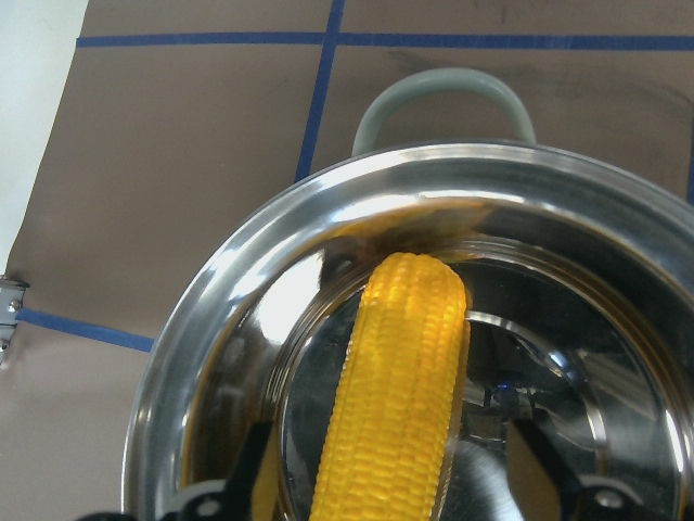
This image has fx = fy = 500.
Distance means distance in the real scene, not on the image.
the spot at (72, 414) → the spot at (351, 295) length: 241 mm
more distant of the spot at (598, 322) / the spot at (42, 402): the spot at (42, 402)
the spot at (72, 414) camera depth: 357 mm
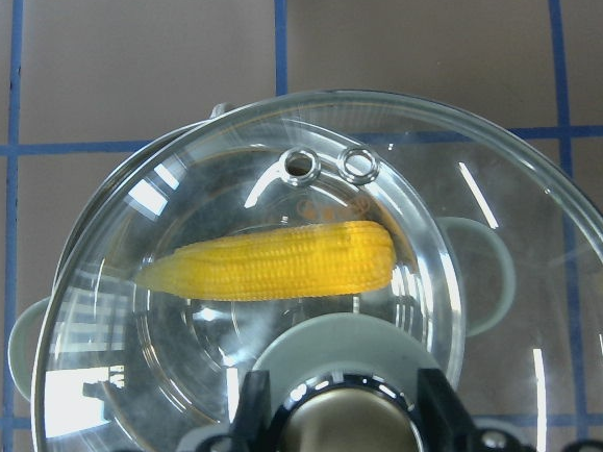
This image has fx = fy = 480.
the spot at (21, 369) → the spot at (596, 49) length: 491 mm
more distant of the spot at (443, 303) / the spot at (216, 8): the spot at (216, 8)
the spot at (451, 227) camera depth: 268 mm
